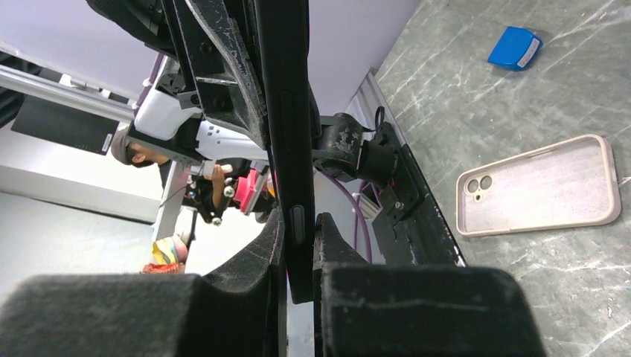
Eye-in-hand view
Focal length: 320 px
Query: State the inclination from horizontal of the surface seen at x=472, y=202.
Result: approximately 3 deg
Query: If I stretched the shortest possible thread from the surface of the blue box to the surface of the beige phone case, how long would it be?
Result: approximately 98 millimeters
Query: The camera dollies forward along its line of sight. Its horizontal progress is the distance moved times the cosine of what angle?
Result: approximately 21 deg
